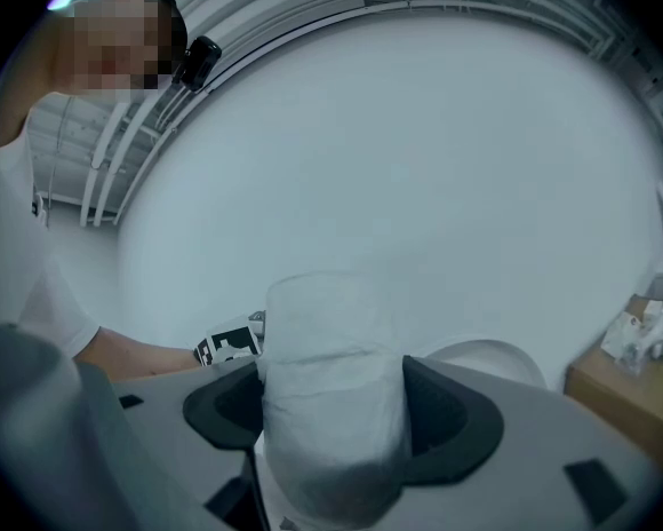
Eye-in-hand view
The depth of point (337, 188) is 451 mm.
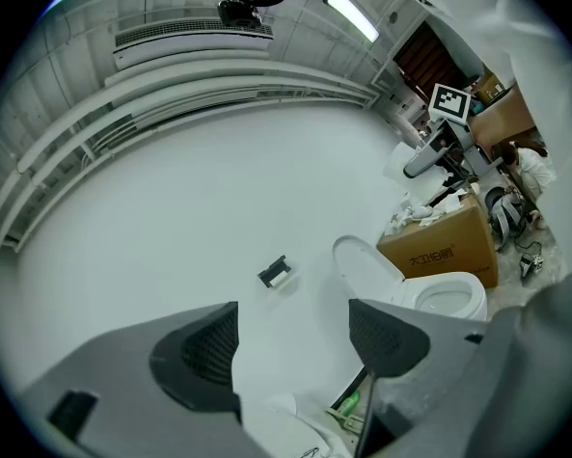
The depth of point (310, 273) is 896 mm.
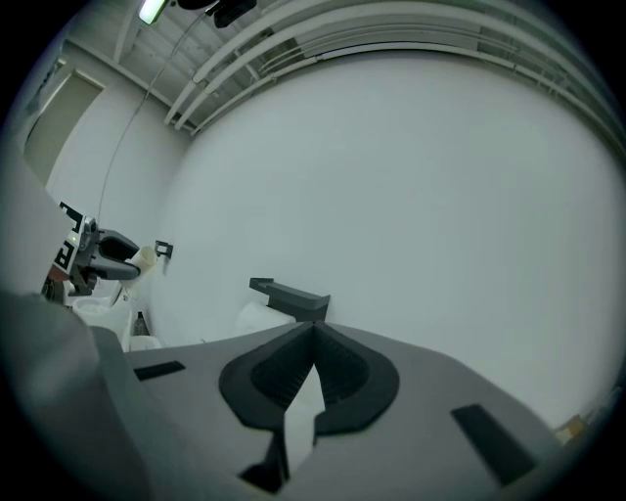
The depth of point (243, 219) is 522 mm.
